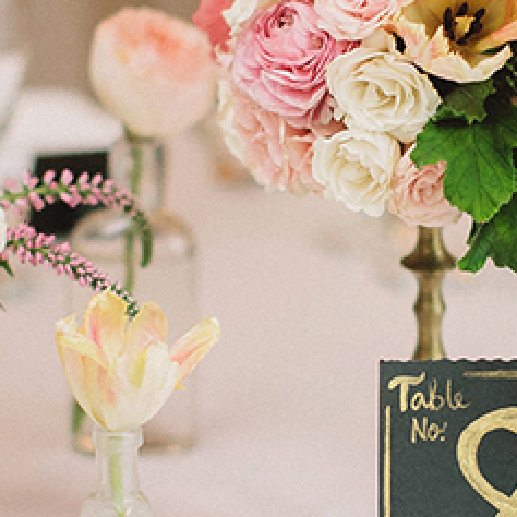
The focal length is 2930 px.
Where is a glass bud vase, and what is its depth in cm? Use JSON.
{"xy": [151, 273], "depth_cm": 161.9}
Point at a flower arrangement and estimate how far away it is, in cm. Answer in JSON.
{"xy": [450, 46], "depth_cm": 130.7}
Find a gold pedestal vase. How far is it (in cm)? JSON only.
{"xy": [424, 347], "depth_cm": 149.2}
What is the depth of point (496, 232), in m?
1.315
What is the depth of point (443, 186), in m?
1.301
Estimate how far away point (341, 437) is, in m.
1.629
